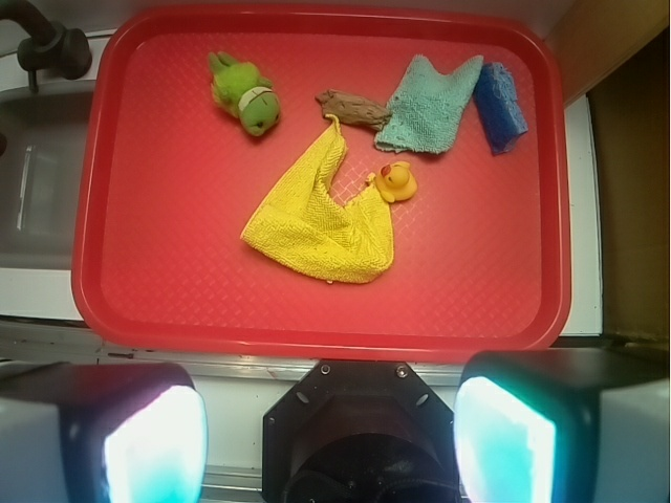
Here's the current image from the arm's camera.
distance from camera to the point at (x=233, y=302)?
29.7 cm
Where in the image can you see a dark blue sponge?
(x=499, y=104)
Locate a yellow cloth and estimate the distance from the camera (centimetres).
(x=320, y=221), 29.1 cm
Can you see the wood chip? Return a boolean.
true
